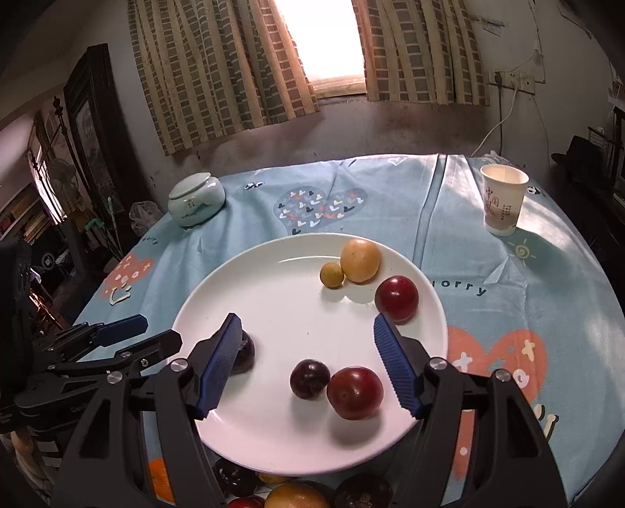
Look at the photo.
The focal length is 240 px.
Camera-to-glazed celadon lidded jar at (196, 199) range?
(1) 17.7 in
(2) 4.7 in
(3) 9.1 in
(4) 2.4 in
(1) 17.7 in
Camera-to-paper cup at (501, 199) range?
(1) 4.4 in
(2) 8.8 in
(2) 8.8 in
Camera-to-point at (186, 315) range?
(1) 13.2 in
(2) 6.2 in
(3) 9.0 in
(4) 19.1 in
(3) 9.0 in
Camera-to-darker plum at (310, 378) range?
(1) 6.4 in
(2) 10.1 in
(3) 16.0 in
(1) 6.4 in
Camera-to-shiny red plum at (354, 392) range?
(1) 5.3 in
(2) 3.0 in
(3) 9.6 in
(1) 5.3 in
